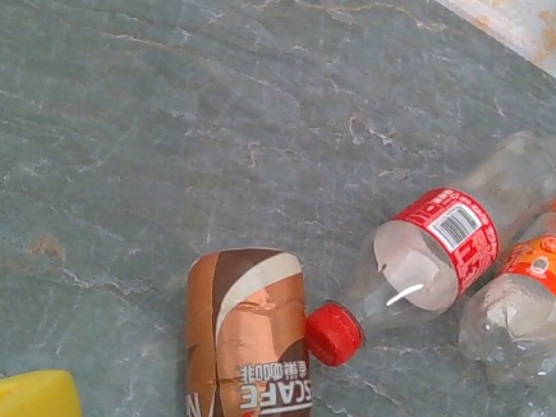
Input: Going straight to the orange-label bottle at (550, 260) from the red-labelled bottle at (442, 242), does the wrist move toward the image's right or left side?
Output: right
Input: Would nudging the orange-label bottle at (550, 260) leftward in the camera's view give it more room from the red-labelled bottle at (442, 242)?
Output: no
